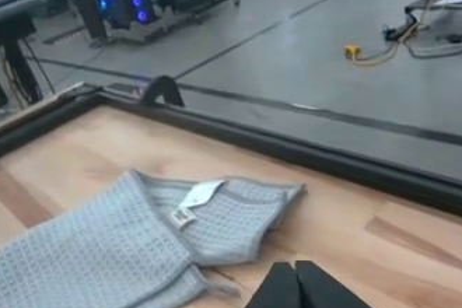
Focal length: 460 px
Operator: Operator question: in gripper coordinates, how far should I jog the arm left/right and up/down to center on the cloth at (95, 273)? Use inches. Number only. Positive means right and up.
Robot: [-5.3, -5.4]
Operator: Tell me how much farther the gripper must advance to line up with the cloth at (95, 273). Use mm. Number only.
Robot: 243
